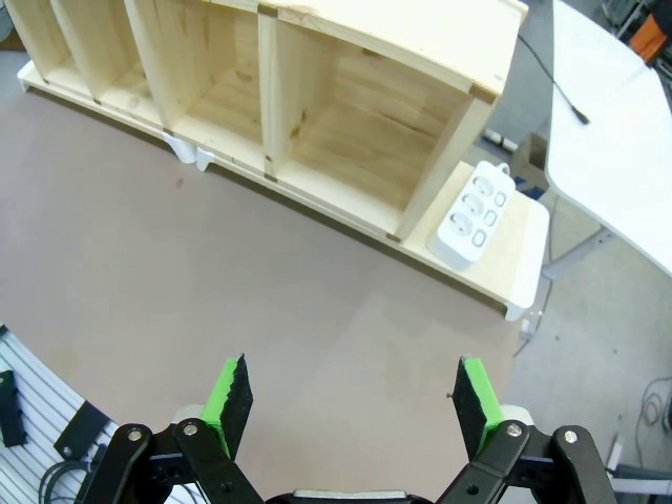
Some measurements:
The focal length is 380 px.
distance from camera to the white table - 79 cm
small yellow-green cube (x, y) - small yellow-green cube not visible
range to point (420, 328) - 53 cm
